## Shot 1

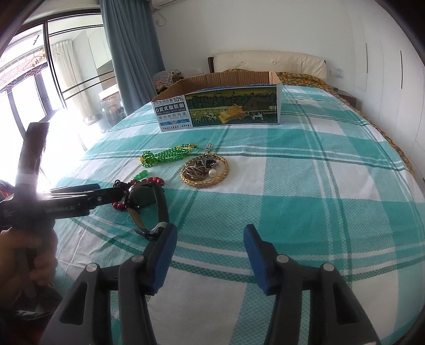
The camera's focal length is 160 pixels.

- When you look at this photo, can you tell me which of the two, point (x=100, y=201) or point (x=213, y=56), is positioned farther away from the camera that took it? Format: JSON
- {"value": "point (x=213, y=56)"}
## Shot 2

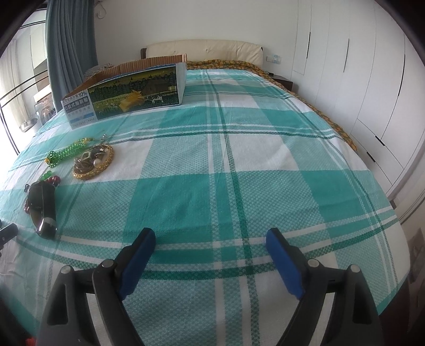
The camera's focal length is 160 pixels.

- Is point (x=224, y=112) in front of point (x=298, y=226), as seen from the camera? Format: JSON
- {"value": false}
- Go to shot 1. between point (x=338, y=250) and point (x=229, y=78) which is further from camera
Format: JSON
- {"value": "point (x=229, y=78)"}
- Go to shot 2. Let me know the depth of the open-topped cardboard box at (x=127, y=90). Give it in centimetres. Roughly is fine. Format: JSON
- {"value_cm": 24}
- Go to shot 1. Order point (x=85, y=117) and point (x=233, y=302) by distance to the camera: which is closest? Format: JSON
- {"value": "point (x=233, y=302)"}
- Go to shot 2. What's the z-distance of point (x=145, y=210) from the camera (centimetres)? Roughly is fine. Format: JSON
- {"value_cm": 13}
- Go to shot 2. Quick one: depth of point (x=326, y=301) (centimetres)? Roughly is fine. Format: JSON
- {"value_cm": 7}
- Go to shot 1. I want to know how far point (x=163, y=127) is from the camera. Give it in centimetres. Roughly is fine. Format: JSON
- {"value_cm": 37}
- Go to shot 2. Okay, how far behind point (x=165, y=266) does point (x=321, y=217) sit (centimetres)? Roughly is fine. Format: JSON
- {"value_cm": 2}
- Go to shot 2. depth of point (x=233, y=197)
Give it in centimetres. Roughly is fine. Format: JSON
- {"value_cm": 14}
